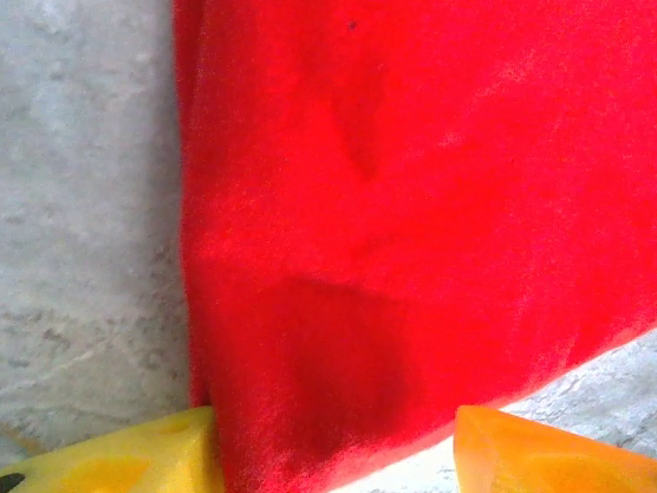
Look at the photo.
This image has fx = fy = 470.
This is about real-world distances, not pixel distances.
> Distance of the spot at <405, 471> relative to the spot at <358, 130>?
Roughly 10.3 centimetres
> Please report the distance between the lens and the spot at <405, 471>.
Roughly 13.7 centimetres
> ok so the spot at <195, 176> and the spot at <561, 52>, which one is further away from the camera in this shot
The spot at <561, 52>
